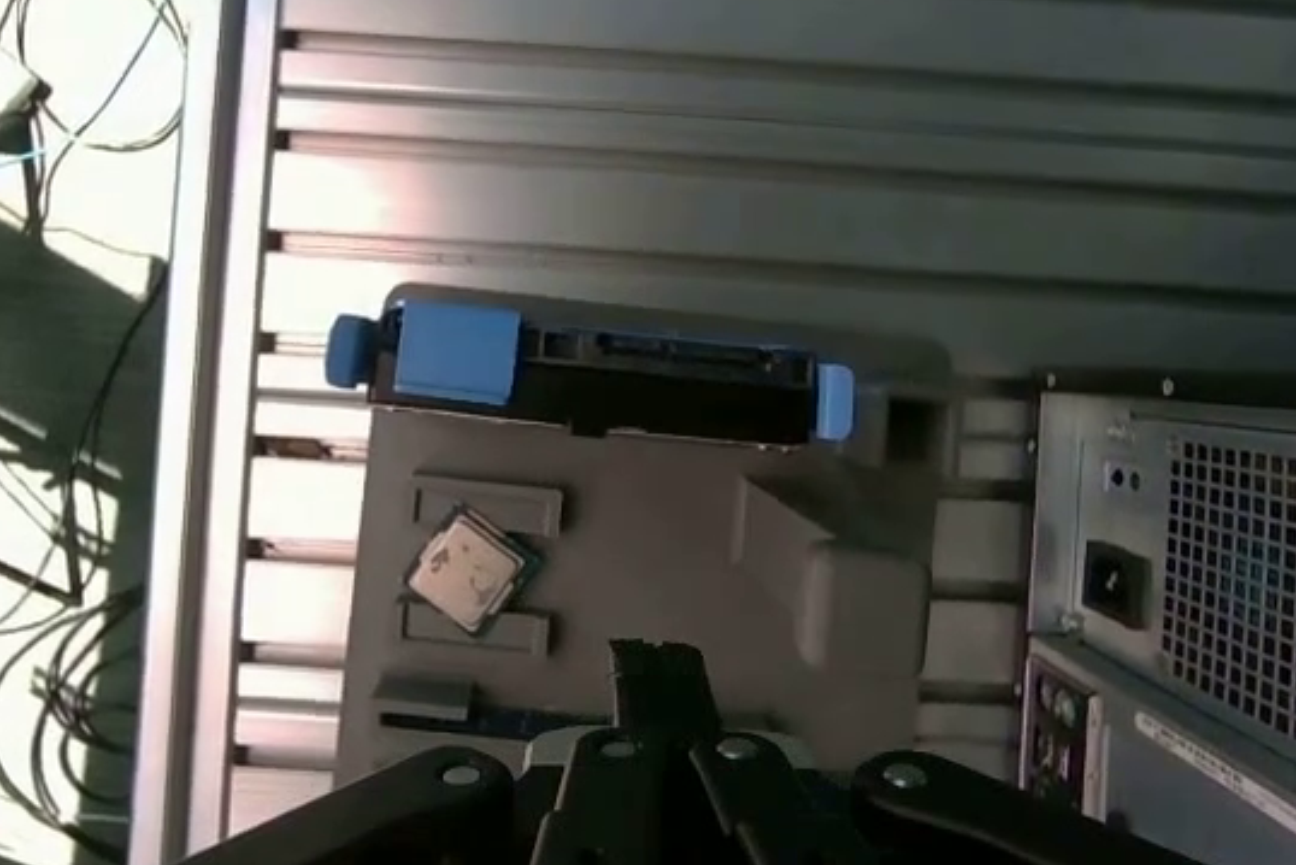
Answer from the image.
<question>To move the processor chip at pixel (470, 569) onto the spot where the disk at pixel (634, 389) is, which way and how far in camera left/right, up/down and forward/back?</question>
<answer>2.1 inches right / 3.0 inches up / 5.2 inches back</answer>
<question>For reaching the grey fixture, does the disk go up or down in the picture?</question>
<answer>Down</answer>
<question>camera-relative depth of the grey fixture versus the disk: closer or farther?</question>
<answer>Farther</answer>
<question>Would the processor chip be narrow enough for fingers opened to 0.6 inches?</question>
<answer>No</answer>
